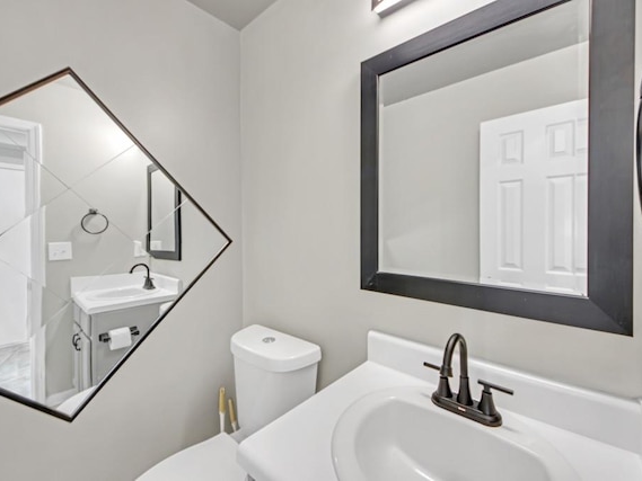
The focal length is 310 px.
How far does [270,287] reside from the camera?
1.48m

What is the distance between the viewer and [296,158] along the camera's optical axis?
1.33m

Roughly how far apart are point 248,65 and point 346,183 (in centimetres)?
90

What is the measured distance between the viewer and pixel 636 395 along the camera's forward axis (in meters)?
0.64

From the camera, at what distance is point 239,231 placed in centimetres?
162

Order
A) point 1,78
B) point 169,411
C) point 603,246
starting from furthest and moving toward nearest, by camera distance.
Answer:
point 169,411 → point 1,78 → point 603,246

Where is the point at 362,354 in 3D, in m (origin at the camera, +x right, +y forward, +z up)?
(0.15, 1.10, -0.40)

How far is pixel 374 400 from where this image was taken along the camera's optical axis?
2.61 feet

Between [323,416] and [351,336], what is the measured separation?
0.40 metres

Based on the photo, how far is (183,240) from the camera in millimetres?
1429

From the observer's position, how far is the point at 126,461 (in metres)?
1.28

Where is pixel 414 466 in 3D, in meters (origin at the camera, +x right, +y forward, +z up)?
(0.23, 0.76, -0.55)

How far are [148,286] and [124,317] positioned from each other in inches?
5.6

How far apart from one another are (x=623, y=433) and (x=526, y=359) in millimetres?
204

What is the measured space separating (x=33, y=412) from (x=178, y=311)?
0.55m

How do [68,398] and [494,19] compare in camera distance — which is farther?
[68,398]

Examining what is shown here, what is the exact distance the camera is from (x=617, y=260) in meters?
0.65

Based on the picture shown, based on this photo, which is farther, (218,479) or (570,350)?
(218,479)

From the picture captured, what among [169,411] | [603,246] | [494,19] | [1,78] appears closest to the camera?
[603,246]

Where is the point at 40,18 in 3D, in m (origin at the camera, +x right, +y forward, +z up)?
(-0.96, 1.10, 0.76)

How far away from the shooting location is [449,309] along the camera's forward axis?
90 centimetres

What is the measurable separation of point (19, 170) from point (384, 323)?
52.4 inches

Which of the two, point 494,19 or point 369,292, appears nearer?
point 494,19
